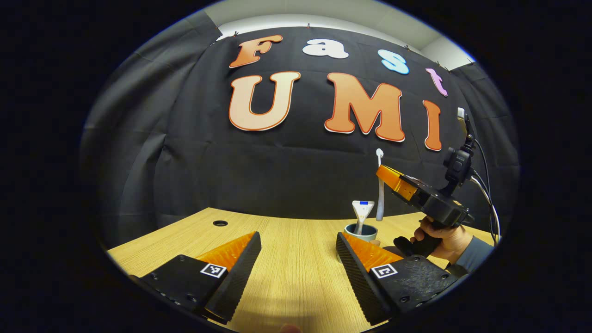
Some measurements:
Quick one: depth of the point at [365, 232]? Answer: About 319 millimetres.
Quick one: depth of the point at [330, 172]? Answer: About 581 millimetres.
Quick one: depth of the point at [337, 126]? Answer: About 553 millimetres.
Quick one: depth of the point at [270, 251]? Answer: About 329 millimetres.
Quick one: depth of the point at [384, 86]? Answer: About 512 millimetres.
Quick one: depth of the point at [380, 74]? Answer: About 504 millimetres.
